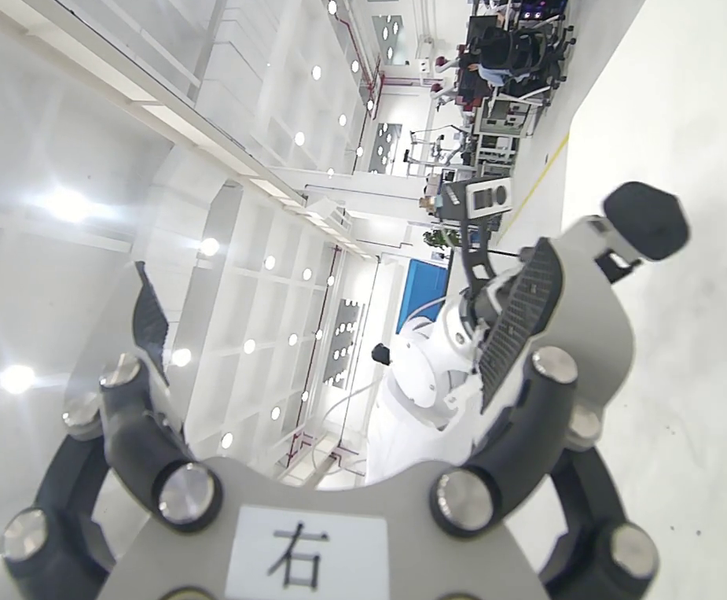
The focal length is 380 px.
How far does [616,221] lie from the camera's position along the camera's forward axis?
279 mm

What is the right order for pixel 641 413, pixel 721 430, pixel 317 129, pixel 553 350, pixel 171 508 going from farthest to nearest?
pixel 317 129
pixel 641 413
pixel 721 430
pixel 553 350
pixel 171 508

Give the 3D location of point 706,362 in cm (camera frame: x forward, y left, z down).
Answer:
(30.3, -25.3, 4.6)

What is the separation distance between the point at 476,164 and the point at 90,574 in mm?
6557

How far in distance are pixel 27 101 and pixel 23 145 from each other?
0.36 metres

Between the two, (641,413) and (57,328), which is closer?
(641,413)

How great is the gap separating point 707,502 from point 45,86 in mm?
3992

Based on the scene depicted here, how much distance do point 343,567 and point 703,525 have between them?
0.33m

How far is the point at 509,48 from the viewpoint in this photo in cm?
408.7

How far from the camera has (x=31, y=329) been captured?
114.96 inches

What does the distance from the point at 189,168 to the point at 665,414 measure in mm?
4385

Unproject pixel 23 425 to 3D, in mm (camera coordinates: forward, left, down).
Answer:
(3120, 3032, 1184)

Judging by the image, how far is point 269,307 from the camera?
6340 millimetres

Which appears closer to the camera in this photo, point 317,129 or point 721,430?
point 721,430

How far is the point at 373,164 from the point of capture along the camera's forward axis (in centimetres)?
725.6

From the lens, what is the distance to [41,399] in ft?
10.42

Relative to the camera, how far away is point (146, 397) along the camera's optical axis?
0.10 m

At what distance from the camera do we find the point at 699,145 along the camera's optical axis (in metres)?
0.33

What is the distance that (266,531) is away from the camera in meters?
0.07

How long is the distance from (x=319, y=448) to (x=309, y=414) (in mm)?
668

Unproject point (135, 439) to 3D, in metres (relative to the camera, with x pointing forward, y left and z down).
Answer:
(0.084, 0.051, 0.032)

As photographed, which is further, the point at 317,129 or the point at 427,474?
the point at 317,129

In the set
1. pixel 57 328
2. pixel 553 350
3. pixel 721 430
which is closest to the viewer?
pixel 553 350
